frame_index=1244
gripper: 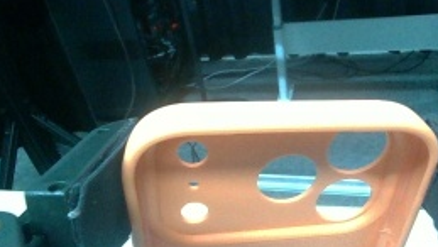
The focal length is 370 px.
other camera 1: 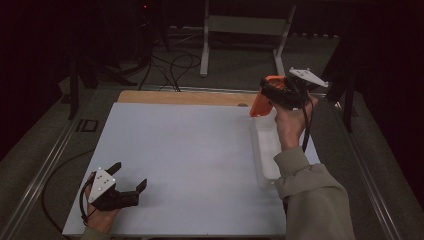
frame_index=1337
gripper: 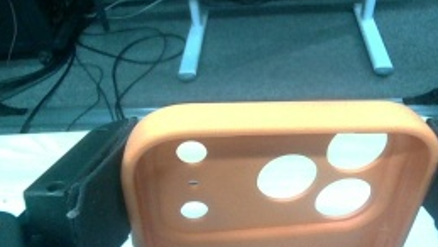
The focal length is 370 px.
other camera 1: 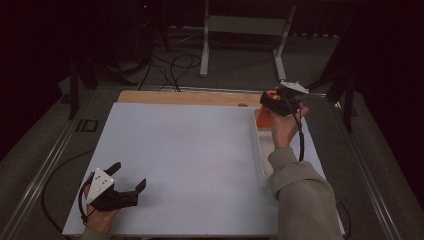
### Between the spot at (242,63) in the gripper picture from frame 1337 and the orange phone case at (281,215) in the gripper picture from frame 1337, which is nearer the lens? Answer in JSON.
{"value": "orange phone case at (281,215) in the gripper picture from frame 1337"}

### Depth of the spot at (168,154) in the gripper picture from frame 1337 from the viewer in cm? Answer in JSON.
{"value_cm": 8.4}

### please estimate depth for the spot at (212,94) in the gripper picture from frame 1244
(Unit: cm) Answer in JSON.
{"value_cm": 197.7}

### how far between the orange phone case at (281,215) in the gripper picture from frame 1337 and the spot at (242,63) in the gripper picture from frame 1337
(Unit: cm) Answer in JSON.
{"value_cm": 142.6}

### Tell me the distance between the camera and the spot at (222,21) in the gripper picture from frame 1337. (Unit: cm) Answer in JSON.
{"value_cm": 172.6}

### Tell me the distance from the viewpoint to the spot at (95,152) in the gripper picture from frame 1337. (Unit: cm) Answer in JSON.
{"value_cm": 7.9}

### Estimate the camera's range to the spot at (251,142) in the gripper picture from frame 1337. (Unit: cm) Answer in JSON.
{"value_cm": 8.3}

